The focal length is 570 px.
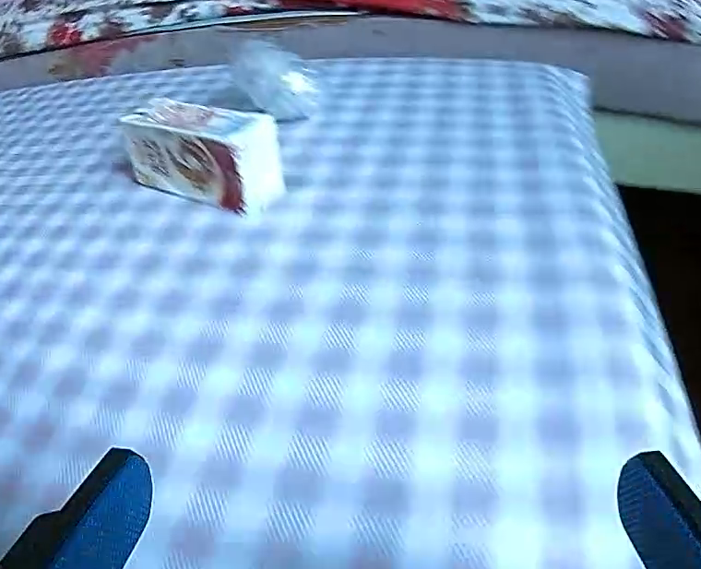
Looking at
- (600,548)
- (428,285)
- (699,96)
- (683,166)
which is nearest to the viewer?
(600,548)

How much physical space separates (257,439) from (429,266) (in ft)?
0.387

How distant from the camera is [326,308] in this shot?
9.90 inches

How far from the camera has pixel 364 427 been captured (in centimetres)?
19.9

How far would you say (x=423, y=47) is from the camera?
573 millimetres

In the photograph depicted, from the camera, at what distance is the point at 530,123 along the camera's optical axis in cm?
38.7

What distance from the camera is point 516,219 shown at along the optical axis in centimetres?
29.3

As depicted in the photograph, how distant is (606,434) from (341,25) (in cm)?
52.8

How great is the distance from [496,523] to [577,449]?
0.135 ft

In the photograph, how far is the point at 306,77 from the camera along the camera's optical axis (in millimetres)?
397

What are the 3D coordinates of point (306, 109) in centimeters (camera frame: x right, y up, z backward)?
(-3.3, 13.0, -40.8)

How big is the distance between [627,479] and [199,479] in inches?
5.62

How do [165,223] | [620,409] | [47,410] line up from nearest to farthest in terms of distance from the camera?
[620,409] < [47,410] < [165,223]

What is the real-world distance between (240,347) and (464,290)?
0.102 metres

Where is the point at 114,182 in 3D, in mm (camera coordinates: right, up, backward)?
(-170, 73, -378)

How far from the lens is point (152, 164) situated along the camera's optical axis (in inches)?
13.67

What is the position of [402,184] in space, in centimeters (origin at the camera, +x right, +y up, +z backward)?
(3.1, 5.9, -33.1)

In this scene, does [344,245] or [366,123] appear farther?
[366,123]

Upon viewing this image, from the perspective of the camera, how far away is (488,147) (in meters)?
0.362

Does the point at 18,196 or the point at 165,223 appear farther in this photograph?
the point at 18,196

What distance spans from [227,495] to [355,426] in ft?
0.171

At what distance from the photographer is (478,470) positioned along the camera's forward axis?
0.179 meters

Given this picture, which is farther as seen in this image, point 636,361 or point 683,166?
point 683,166
